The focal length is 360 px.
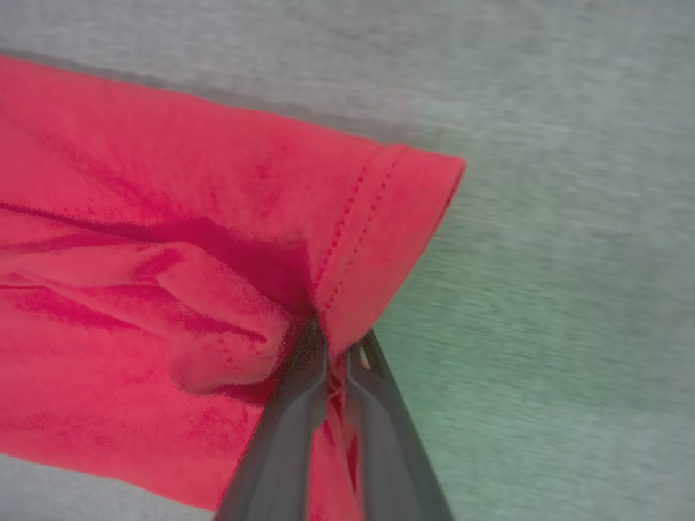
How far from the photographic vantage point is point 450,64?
90 millimetres

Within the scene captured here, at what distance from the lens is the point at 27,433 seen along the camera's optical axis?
0.13 m

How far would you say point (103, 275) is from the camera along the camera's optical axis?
4.03 inches

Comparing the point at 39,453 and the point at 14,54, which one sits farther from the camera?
the point at 39,453

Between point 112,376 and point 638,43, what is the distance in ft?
0.59

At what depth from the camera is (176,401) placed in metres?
0.12

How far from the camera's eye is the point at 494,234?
3.79 inches

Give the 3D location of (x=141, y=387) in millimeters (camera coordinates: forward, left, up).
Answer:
(116, 69, -43)

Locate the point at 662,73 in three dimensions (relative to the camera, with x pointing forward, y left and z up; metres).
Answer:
(0.088, -0.079, 0.047)

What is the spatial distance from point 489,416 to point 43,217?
14.7 cm

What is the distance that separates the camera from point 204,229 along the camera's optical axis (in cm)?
9.9

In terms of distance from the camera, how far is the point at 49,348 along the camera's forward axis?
115mm

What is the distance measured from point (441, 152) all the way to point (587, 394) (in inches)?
3.14

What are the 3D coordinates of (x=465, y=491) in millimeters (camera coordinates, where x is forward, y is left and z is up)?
(112, -37, -73)

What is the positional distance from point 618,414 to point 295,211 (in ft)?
0.35

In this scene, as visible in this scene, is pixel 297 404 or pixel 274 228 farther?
pixel 274 228

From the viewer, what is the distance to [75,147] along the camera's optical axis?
0.10m

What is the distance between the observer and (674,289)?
0.10 m

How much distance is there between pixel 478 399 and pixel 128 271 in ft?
0.36

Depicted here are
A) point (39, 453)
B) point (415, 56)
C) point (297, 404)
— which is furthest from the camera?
point (39, 453)

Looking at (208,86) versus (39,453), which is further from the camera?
(39,453)

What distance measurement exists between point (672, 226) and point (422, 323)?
0.07m

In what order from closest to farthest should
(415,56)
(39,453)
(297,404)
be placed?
(297,404) < (415,56) < (39,453)
